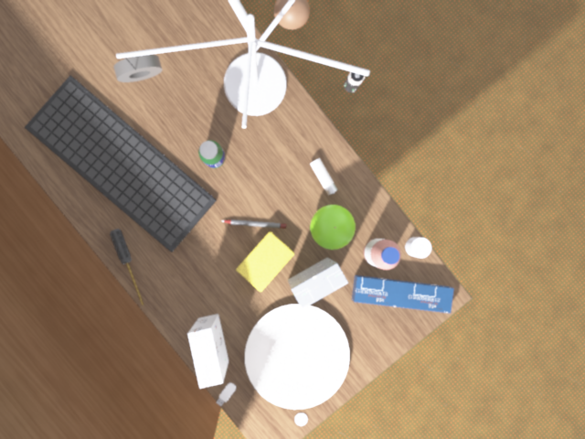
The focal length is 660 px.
closest to cam between the USB stick at (x=226, y=393) and the surface at (x=89, y=282)?
A. the USB stick at (x=226, y=393) B. the surface at (x=89, y=282)

A

closest to cam between the surface at (x=425, y=247) and the surface at (x=480, y=181)?
A. the surface at (x=425, y=247) B. the surface at (x=480, y=181)

A

Need depth of the sponge at (x=265, y=262) from the camera.
A. 0.7 m B. 0.4 m C. 1.2 m

C

